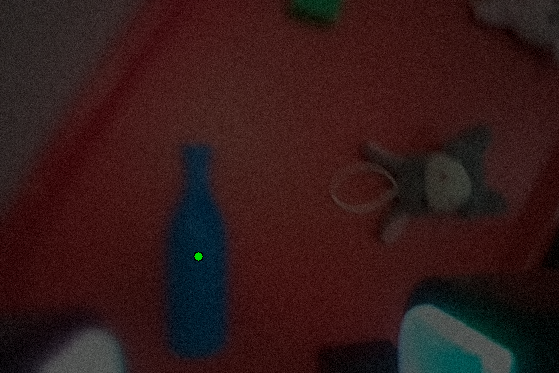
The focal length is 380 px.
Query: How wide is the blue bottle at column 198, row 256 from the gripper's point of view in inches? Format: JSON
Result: {"result_in": 1.2}
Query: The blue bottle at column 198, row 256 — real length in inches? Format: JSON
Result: {"result_in": 4.3}
